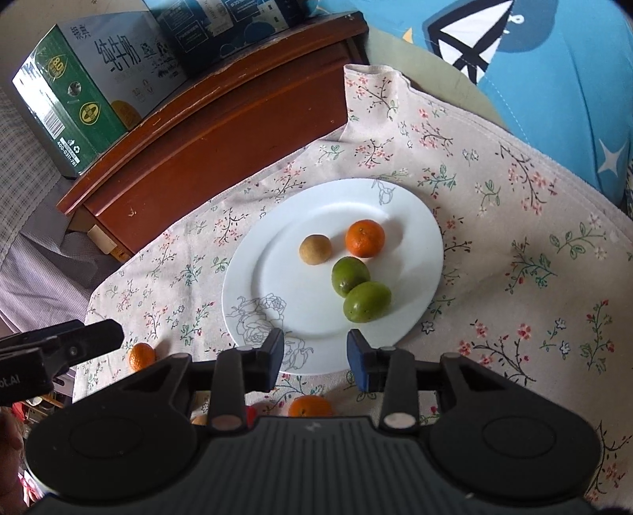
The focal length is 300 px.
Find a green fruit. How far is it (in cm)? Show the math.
Location: (350, 270)
Endpoints: (332, 285), (364, 263)
Size in the image = sqrt((364 - 332)^2 + (285 - 263)^2) = 39 px
Real size ≈ 2.9 cm
Depth = focal length * real size / size in the image = 300 * 2.9 / 39 = 22.3 cm
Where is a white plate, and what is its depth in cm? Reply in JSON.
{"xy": [269, 288], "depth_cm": 27.6}
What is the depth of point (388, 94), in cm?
29.0
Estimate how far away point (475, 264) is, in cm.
20.7
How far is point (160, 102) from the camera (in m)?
0.374
